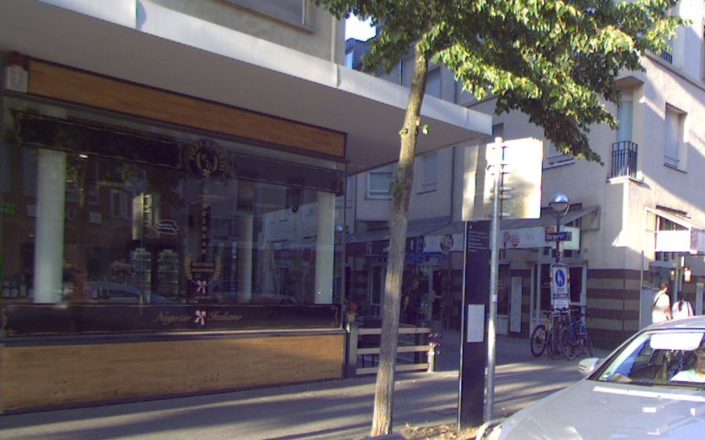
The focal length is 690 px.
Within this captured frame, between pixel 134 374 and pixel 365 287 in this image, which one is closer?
pixel 134 374

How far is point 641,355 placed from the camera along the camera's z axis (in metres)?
5.09

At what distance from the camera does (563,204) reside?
15155 millimetres

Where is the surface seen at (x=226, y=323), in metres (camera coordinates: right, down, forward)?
(-1.61, 1.31, 9.32)

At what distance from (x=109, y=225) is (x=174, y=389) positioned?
1049 cm

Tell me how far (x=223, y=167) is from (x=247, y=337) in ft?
7.14

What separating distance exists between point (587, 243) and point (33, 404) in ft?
45.4

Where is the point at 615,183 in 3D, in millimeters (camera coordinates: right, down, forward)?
(6652, -919, 17010)

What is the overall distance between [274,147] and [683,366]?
6450mm

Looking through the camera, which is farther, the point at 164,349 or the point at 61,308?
the point at 164,349

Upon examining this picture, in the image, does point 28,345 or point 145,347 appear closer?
point 28,345

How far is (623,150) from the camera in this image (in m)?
17.6

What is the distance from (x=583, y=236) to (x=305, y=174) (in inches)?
403

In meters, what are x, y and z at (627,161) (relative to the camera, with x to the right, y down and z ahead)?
(7.30, -1.51, 17.82)

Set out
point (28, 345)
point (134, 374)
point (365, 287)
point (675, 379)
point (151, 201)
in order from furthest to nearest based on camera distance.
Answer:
point (365, 287) > point (151, 201) > point (134, 374) > point (28, 345) > point (675, 379)

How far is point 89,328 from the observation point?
8303mm

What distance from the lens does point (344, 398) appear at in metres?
8.90

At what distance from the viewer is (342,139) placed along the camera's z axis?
424 inches

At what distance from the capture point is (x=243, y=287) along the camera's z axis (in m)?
14.5

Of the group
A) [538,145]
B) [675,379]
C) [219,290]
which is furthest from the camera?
[219,290]

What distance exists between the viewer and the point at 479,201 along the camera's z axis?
23.2 ft

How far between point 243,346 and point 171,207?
10326 millimetres

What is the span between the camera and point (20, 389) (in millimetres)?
7826
